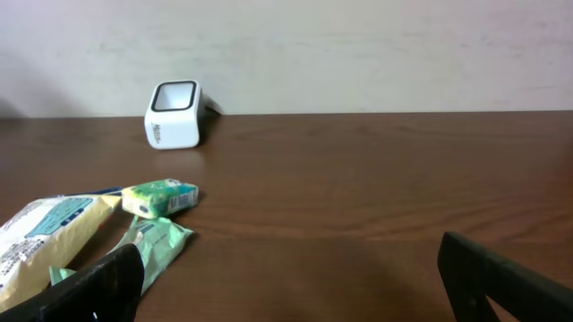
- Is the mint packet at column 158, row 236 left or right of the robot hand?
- left
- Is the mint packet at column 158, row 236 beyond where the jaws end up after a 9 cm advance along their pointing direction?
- yes
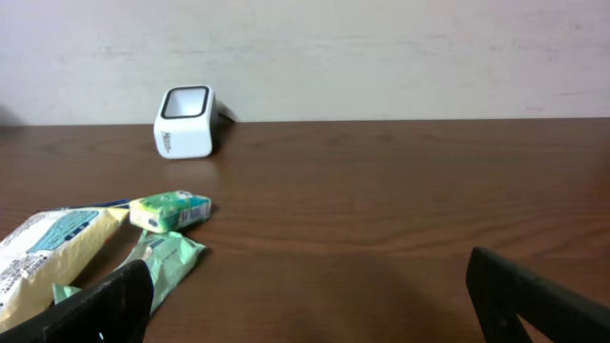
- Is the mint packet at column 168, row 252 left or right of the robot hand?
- left
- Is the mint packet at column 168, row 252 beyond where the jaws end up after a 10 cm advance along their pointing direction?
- yes
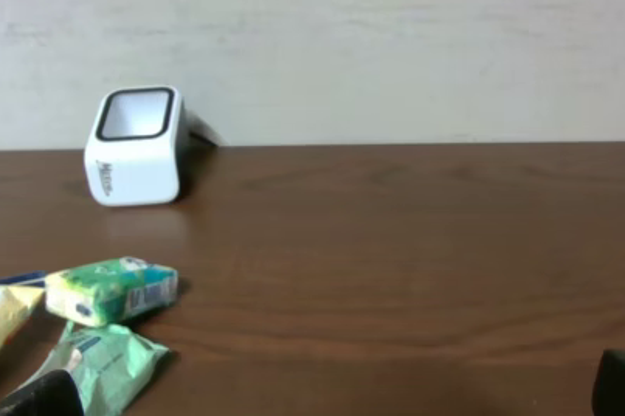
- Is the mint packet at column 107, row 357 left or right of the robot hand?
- left
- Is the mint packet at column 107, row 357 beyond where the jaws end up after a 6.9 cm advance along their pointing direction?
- yes
